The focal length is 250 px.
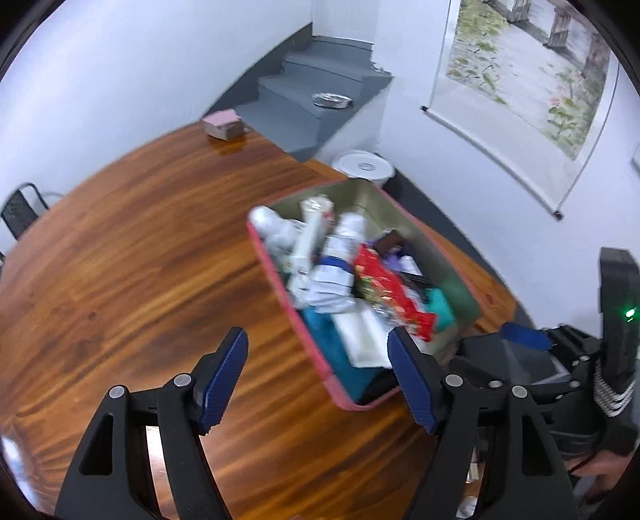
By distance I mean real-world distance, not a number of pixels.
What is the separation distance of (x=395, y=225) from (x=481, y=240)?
0.958 meters

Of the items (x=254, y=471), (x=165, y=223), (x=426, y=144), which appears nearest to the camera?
(x=254, y=471)

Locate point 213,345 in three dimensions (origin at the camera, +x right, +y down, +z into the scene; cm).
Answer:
(-11.3, 8.7, 24.5)

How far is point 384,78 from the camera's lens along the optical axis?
0.966 metres

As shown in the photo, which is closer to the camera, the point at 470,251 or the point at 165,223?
the point at 165,223

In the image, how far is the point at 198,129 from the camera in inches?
21.43

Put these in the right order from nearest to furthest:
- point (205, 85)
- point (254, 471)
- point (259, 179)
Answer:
point (254, 471)
point (259, 179)
point (205, 85)

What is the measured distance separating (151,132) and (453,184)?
1.962m

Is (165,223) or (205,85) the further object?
(205,85)

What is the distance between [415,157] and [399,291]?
47.42 inches

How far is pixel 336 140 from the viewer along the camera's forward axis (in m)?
1.204

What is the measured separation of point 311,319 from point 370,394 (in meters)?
0.086

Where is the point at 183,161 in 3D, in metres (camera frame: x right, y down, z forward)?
(-0.291, -0.232, 0.449)

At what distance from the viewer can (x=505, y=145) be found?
2.153 ft

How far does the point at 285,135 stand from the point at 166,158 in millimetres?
934

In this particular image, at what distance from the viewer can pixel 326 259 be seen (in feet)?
0.736

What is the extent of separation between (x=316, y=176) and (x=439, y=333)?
0.321 m

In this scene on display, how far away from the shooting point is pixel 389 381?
0.646ft

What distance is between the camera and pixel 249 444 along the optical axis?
0.188m

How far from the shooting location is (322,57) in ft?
4.170

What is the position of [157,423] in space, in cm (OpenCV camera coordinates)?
(-5.5, 5.5, 5.9)

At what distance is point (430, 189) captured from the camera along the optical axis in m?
1.151
